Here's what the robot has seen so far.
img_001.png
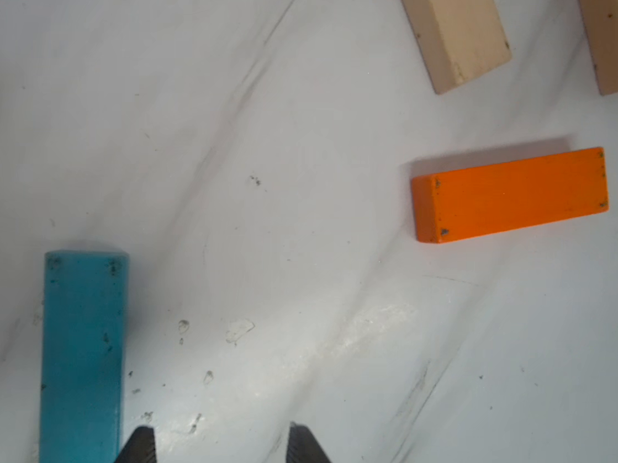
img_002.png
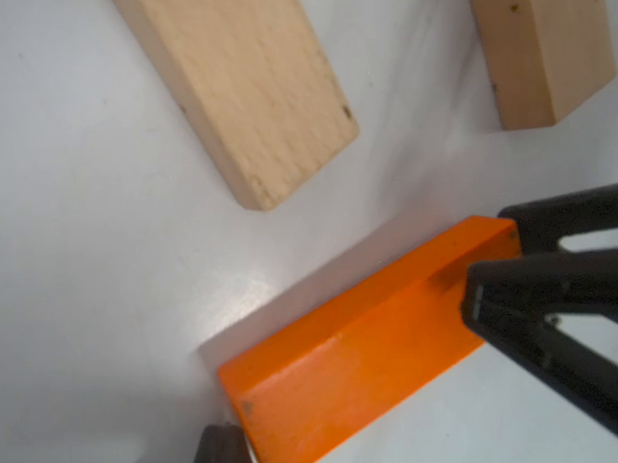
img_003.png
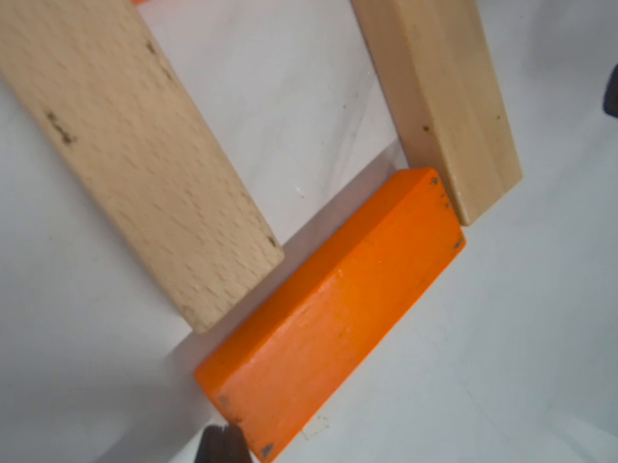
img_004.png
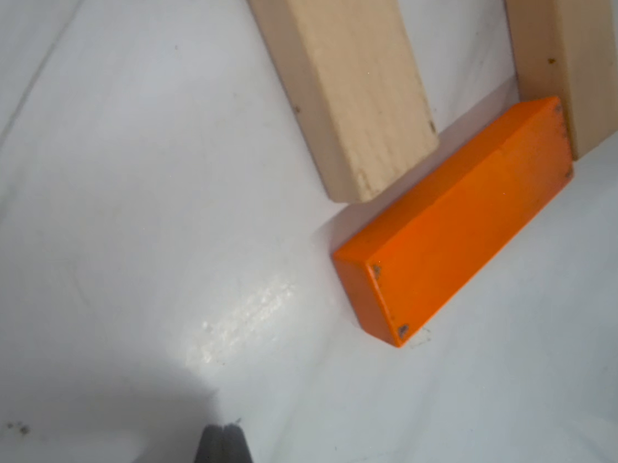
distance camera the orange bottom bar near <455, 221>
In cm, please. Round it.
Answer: 12 centimeters
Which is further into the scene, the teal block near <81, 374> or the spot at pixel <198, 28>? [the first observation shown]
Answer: the spot at pixel <198, 28>
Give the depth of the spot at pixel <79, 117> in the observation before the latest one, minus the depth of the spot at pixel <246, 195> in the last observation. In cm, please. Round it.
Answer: -3 centimeters
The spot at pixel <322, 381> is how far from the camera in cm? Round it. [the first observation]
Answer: 17 centimeters
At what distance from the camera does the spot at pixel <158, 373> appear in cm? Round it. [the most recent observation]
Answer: 8 centimeters
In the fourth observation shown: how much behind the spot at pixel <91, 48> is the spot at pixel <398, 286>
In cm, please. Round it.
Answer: 4 centimeters
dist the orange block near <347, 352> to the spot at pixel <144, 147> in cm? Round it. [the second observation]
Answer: 7 centimeters
